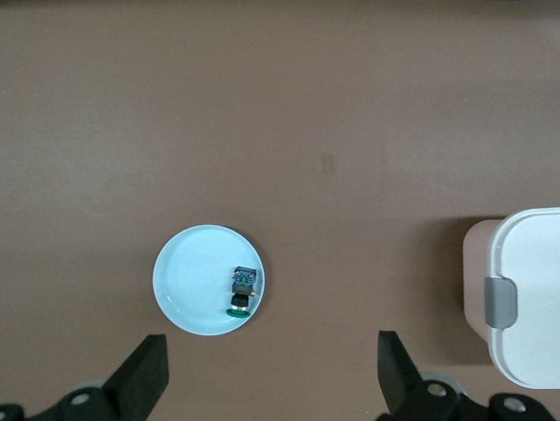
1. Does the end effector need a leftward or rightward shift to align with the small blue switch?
Aligning the TCP with the small blue switch requires a shift to the left.
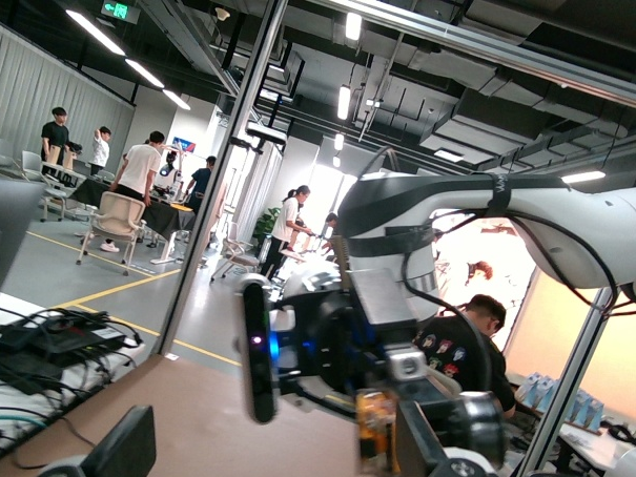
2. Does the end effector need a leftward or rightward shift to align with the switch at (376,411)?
Aligning the TCP with the switch at (376,411) requires a shift to the right.
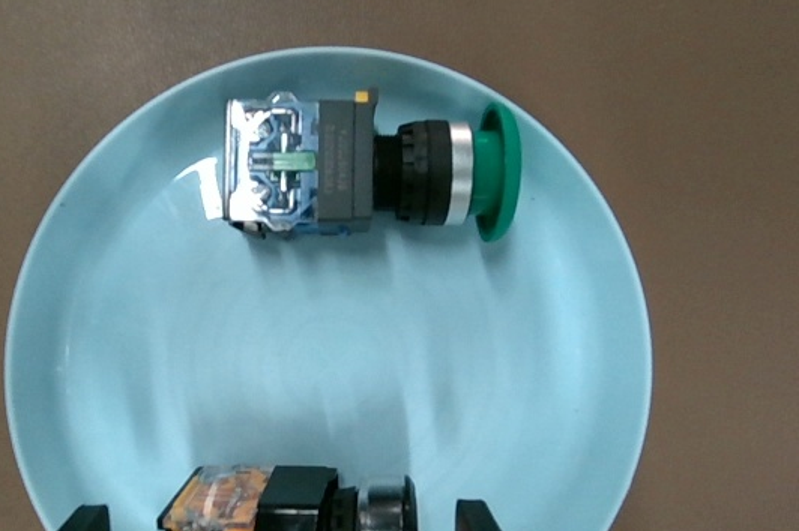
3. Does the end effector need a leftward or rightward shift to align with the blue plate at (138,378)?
Aligning the TCP with the blue plate at (138,378) requires a shift to the left.
